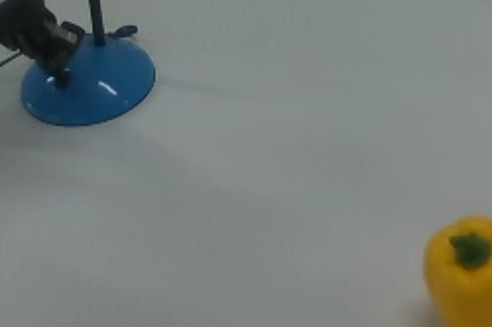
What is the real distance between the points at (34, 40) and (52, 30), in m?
0.030
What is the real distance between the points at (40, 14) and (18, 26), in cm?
2.4
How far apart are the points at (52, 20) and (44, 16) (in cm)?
1.4
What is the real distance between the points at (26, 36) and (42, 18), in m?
0.030
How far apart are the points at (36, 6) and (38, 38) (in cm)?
4.7
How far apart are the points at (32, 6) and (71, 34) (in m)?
0.054
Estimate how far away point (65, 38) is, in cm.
109.8
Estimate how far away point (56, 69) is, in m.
1.183
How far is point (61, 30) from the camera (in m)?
1.099
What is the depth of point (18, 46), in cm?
113.7
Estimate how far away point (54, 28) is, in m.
1.097
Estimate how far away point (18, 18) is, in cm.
105.9
